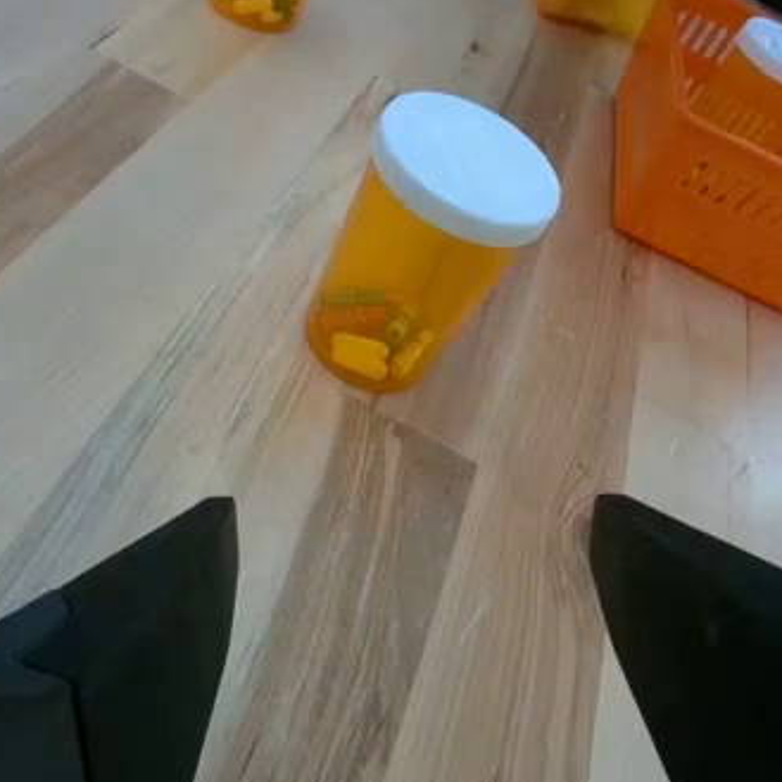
**Question:** Planning a pinch grasp: is the pill bottle at (455, 203) narrower than the 2.2 centimetres finger gap?
**Answer:** no

**Question:** Give the true size of the pill bottle at (455, 203) along its longest axis. Tell me briefly.
**Answer:** Probably 7.6 centimetres.

